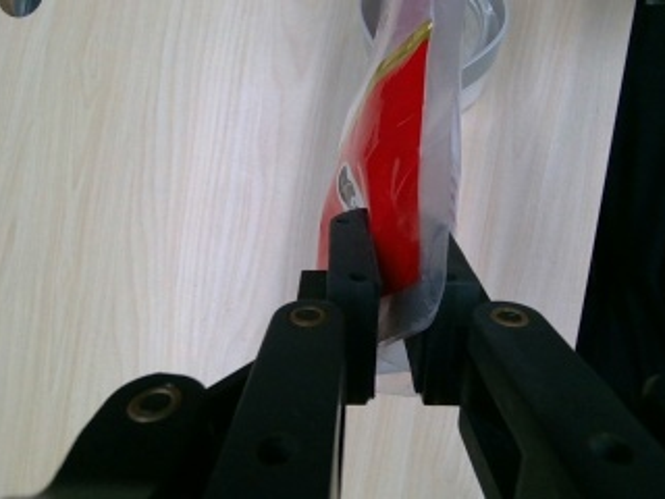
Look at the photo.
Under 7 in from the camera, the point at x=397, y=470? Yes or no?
no
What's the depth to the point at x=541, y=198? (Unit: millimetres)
approx. 328 mm
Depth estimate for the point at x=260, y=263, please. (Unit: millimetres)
approx. 370 mm
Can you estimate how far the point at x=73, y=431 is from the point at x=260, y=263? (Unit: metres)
approx. 0.224 m
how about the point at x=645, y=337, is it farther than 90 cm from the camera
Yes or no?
no
